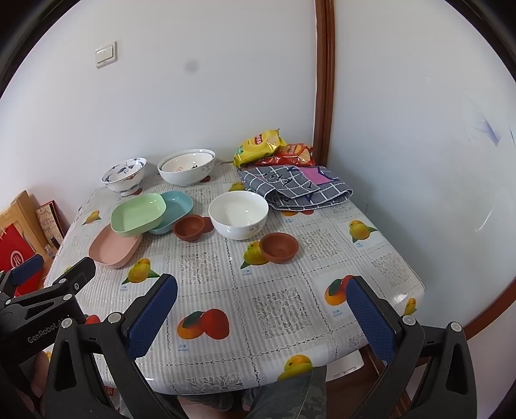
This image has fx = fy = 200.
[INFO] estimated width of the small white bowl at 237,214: 11.7 cm
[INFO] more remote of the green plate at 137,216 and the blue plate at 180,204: the blue plate
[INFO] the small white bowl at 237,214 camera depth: 44.7 cm
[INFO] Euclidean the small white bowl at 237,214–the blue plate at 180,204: 17.4 cm
